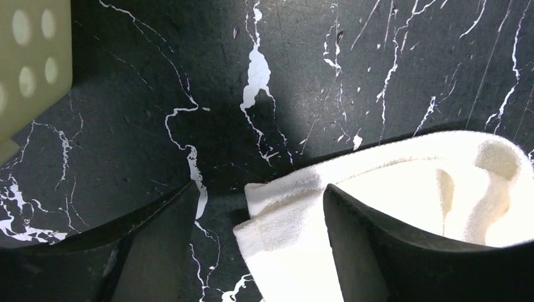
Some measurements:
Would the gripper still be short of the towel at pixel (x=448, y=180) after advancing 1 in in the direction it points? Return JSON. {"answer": false}
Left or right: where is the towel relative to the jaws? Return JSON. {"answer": "right"}
